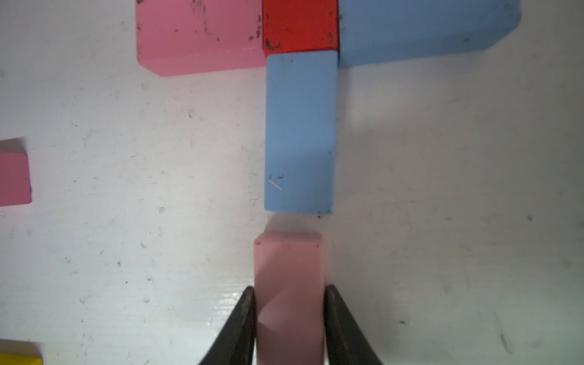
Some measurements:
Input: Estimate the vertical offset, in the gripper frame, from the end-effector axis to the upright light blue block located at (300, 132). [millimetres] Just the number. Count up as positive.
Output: 67
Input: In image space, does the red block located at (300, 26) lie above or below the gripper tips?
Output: above
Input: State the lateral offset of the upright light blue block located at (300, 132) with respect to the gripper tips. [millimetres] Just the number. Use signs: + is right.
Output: 3
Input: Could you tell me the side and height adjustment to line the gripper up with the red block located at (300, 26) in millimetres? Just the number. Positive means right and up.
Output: (3, 103)
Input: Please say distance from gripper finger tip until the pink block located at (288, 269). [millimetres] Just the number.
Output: 21
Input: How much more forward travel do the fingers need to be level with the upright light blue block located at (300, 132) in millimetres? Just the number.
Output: 20
